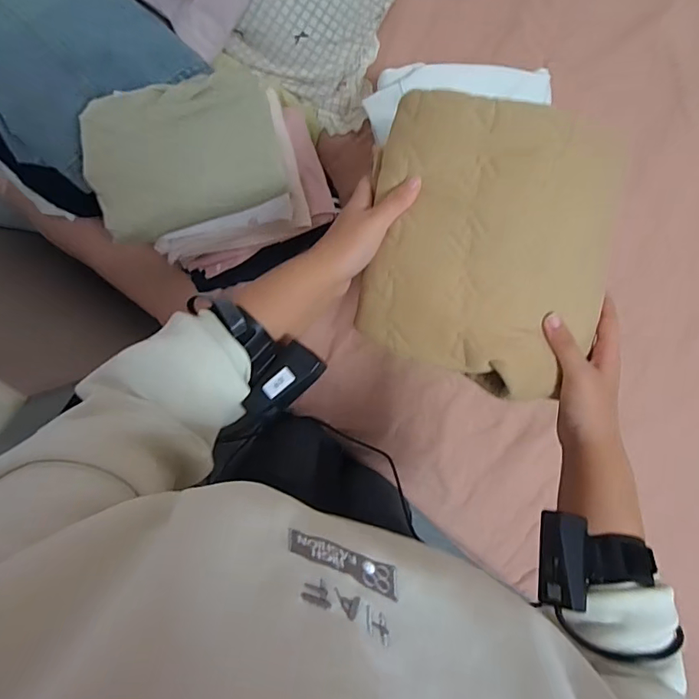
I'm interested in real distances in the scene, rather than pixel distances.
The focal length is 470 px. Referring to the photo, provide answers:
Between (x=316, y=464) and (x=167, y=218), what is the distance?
397 mm

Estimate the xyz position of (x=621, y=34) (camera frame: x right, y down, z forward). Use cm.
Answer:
(40.6, -47.0, 70.4)

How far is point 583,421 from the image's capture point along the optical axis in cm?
40.7

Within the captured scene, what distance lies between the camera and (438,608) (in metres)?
0.240

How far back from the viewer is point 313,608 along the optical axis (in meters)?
0.198

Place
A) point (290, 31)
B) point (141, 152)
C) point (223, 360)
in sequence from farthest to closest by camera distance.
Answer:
point (290, 31) → point (141, 152) → point (223, 360)

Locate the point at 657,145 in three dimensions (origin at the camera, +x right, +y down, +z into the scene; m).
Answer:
(0.479, -0.318, 0.735)

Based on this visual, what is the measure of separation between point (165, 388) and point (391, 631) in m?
0.219

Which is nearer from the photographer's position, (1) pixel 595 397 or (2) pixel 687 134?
(1) pixel 595 397

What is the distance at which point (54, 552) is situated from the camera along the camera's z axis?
192mm

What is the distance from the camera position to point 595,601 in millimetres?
358

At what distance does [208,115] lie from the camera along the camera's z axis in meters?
0.553

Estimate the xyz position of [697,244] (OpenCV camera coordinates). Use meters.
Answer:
(0.545, -0.165, 0.739)

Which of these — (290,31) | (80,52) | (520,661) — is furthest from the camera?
(290,31)

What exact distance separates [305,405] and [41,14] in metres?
0.647

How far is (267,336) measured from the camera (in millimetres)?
381

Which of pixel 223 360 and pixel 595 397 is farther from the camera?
pixel 595 397

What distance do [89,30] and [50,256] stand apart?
22.75 inches

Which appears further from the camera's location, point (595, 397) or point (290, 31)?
point (290, 31)

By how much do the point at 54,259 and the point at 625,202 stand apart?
114.8 centimetres

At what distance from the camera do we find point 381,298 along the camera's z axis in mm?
421

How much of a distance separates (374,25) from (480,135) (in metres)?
0.453

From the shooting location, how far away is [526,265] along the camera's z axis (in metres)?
0.413
